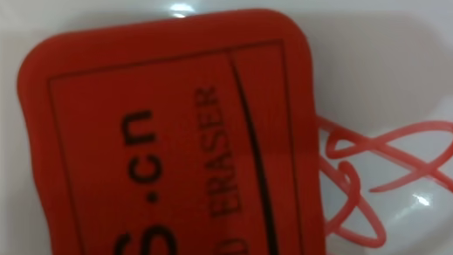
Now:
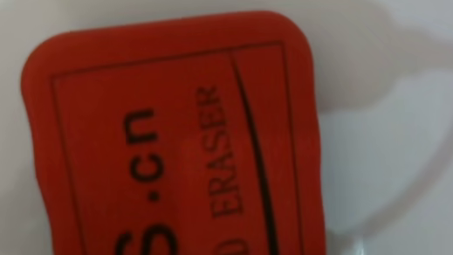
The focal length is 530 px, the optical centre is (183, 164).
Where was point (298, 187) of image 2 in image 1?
moved
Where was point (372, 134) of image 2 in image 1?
hidden
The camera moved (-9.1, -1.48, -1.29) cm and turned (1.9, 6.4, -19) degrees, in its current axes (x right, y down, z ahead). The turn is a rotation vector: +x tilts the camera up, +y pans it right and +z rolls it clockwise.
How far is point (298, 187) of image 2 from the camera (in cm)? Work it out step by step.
In image 1: it moved, so can't triangulate
Depth by eye ≈ 11.9 cm
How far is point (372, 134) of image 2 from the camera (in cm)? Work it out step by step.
In image 1: hidden, so can't triangulate
Depth by eye ≈ 14.8 cm
